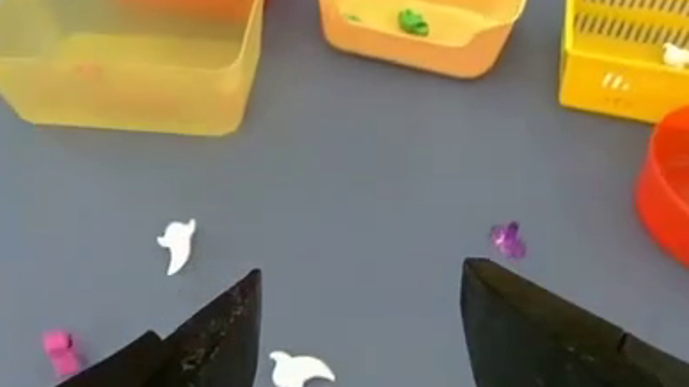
1. how far to the translucent yellow tray at <116, 39> from the fingertips
A. 42.5 cm B. 111.3 cm C. 68.7 cm
A
2. To line the hand up with the white ghost at <297, 370>, how far left or right, and how far up or down?
A. left 1.0 cm; down 13.3 cm B. left 1.0 cm; up 13.3 cm
A
3. How far past the fingertips, in the pointing direction, is the white ghost at <297, 370>?
A. 22.9 cm B. 15.0 cm
B
